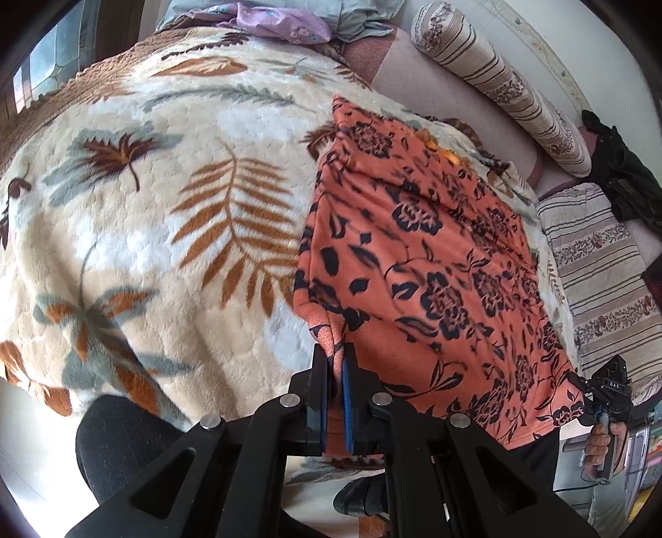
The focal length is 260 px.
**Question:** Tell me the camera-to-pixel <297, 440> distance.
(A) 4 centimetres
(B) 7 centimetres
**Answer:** (B) 7 centimetres

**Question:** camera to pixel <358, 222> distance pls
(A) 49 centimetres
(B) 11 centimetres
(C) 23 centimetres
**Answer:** (C) 23 centimetres

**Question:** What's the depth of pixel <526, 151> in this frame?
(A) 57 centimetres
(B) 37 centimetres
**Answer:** (A) 57 centimetres

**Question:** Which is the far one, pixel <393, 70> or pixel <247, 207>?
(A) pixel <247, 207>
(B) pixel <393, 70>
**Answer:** (B) pixel <393, 70>

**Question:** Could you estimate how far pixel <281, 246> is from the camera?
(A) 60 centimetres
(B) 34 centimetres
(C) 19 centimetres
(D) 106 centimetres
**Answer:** (C) 19 centimetres

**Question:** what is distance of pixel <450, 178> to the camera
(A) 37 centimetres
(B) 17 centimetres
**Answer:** (A) 37 centimetres

